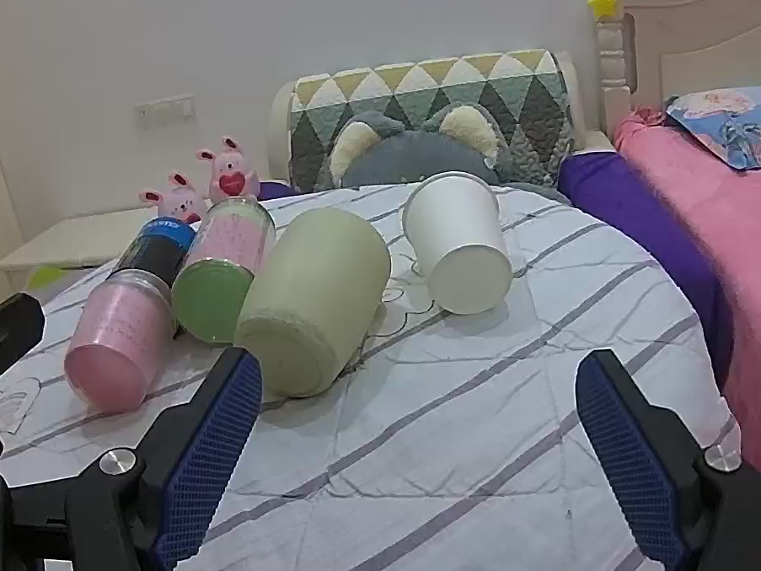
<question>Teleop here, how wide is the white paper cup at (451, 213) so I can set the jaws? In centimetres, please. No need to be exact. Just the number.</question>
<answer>6</answer>
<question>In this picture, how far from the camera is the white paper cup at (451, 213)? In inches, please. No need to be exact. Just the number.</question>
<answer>13</answer>
